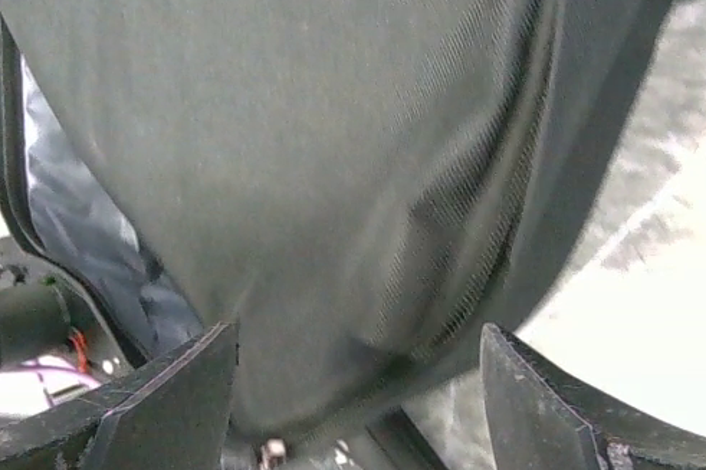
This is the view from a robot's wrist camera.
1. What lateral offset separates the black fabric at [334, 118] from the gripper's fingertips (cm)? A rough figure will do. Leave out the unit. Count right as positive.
-1
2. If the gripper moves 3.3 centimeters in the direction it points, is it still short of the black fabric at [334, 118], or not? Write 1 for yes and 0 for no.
1
